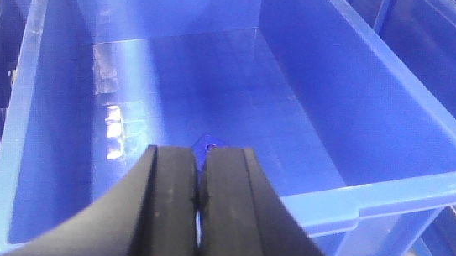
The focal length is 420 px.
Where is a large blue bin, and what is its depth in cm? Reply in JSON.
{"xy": [199, 41], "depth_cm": 69.7}
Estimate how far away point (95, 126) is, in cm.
55.1
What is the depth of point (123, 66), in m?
0.65
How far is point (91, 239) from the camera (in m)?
0.07
